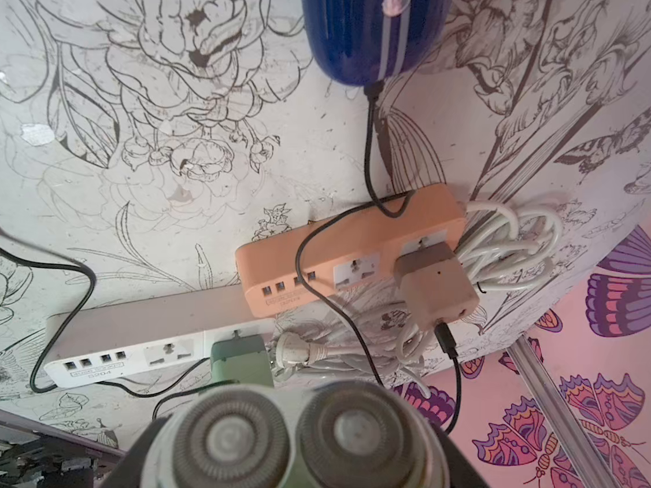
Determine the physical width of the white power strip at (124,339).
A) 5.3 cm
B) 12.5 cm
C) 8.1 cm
A
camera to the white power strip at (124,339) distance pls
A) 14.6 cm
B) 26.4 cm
B
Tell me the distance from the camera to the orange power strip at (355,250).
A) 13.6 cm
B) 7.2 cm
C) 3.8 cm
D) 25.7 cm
D
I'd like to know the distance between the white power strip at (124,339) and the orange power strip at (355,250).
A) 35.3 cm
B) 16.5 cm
B
